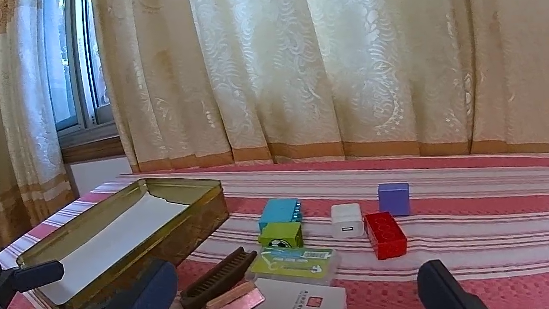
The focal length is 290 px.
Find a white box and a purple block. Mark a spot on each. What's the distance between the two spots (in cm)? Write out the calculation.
White box: pixel (346, 215), depth: about 34.0 cm
Purple block: pixel (392, 194), depth: about 34.9 cm
Difference in the image plane: about 6.4 cm
Depth difference = 34.9 - 34.0 = 0.9 cm
Total distance = sqrt(difference in the image plane^2 + depth difference^2) = sqrt(6.4^2 + 0.9^2) = 6.5 cm
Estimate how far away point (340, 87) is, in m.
0.55
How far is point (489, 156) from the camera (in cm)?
49.7
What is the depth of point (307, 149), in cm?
60.3
